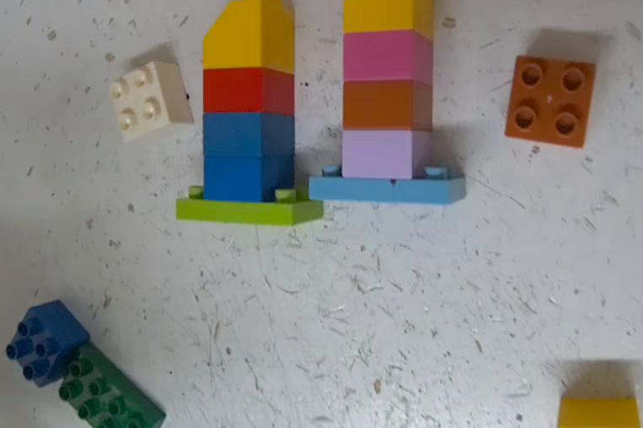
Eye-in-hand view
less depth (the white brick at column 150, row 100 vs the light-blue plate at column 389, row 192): The light-blue plate.
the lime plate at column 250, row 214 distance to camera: 261 mm.
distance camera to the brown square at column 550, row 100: 231 mm.
